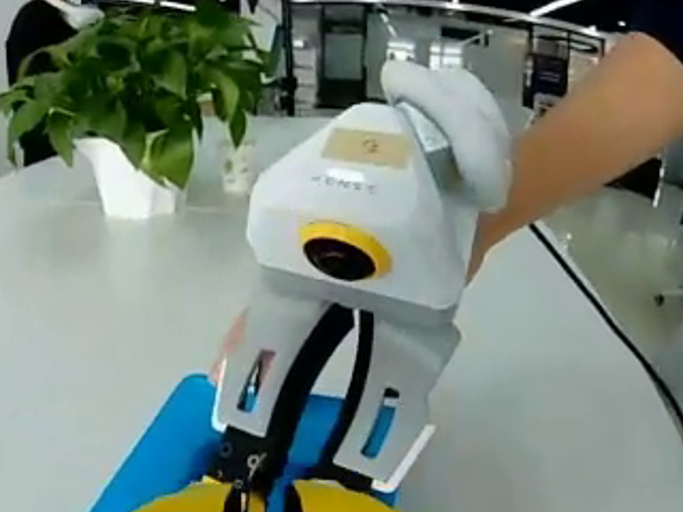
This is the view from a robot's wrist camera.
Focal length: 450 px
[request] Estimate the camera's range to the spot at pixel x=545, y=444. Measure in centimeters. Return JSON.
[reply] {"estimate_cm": 26.8}
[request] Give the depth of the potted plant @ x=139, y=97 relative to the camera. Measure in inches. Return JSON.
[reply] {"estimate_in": 19.3}
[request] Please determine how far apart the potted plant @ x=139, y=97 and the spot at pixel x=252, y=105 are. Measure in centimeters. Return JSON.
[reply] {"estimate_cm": 17.1}
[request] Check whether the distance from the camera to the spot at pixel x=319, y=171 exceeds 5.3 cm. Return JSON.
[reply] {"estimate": true}
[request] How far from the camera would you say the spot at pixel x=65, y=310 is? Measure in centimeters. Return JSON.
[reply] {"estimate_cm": 37.3}
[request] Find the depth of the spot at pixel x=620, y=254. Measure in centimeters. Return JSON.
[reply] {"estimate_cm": 275.2}
